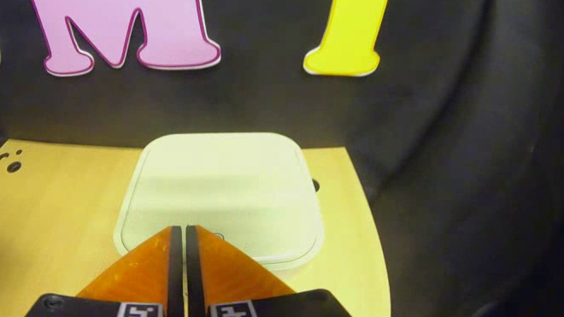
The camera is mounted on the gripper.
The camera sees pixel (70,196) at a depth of 49.1 centimeters.
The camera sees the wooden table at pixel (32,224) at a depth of 40.3 centimeters.
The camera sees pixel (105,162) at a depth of 58.9 centimeters.
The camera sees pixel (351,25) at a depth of 39.4 centimeters.
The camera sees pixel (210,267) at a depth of 11.0 centimeters.
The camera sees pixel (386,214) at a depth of 75.4 centimeters.
